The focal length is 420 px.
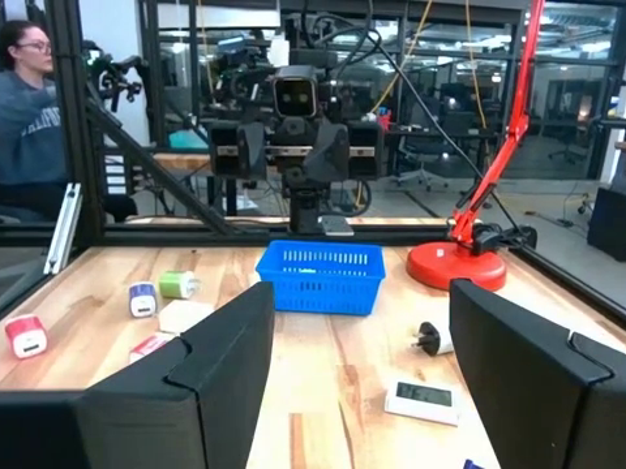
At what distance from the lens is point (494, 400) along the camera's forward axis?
0.271 ft

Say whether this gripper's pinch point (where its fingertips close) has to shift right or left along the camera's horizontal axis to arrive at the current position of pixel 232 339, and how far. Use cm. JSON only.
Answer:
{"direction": "left", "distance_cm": 2.9}

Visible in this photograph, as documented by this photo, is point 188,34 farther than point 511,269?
Yes

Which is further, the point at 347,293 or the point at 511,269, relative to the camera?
the point at 511,269

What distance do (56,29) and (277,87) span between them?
1.345 ft

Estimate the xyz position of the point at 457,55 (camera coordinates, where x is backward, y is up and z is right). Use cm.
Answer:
(-449.5, 194.3, 156.4)

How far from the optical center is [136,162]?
0.685 metres

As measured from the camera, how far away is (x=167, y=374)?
0.062 m

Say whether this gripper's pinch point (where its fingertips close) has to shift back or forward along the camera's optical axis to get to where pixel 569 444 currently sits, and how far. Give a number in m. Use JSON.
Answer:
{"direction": "back", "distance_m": 0.048}

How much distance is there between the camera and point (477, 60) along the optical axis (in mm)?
4528

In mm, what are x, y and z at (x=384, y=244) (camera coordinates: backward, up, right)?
(-759, -17, 128)

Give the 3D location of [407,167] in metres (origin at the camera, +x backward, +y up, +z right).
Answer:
(-4.700, 0.752, 1.061)

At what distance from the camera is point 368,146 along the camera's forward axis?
1.433ft

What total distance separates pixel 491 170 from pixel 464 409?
0.424m

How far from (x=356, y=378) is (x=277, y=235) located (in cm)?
38.0

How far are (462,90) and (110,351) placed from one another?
190.70 inches

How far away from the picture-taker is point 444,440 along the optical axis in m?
0.328

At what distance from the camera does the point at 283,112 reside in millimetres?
450

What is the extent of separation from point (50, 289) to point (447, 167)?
465.5 cm

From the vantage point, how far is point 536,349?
6.8 cm

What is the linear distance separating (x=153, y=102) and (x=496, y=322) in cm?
225.8

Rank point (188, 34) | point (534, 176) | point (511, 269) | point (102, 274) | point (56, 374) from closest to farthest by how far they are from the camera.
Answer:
1. point (56, 374)
2. point (102, 274)
3. point (511, 269)
4. point (188, 34)
5. point (534, 176)

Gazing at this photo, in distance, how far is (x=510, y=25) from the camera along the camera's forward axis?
447.2 cm

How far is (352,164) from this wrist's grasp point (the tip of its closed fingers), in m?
0.349

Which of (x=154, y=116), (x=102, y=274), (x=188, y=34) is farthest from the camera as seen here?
(x=188, y=34)

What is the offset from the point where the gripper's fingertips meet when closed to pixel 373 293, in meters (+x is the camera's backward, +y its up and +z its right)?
(-0.388, -0.052, 0.057)

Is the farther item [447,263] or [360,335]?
[447,263]
